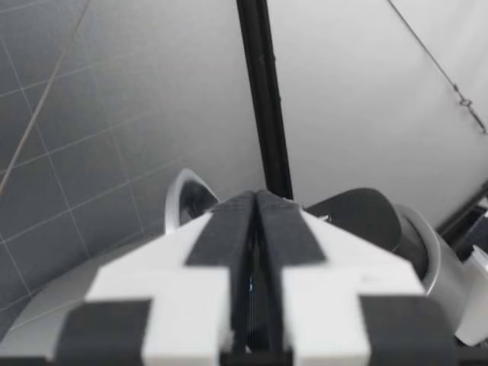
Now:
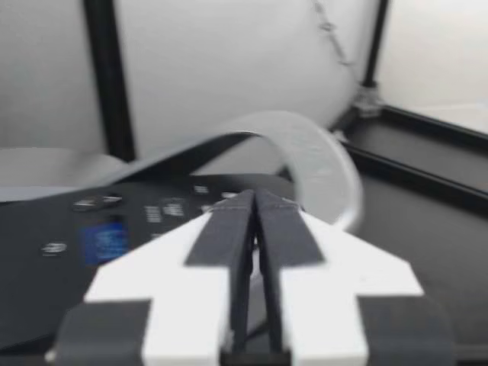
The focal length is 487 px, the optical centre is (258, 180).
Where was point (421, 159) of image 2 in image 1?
out of view
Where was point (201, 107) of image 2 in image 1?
[349, 182]
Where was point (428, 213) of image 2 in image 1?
out of view
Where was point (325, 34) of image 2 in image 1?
[465, 109]
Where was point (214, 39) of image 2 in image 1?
[360, 124]
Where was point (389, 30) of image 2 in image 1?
out of view
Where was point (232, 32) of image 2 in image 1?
[375, 117]
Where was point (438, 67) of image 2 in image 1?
out of view
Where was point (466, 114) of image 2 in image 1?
out of view
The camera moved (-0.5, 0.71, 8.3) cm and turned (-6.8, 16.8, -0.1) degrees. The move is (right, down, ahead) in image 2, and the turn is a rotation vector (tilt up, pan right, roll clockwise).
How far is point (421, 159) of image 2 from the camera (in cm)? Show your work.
In image 1: out of view, so can't triangulate
Depth by eye ≈ 64.8 cm
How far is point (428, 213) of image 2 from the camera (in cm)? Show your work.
In image 1: out of view, so can't triangulate
Depth by eye ≈ 57.8 cm
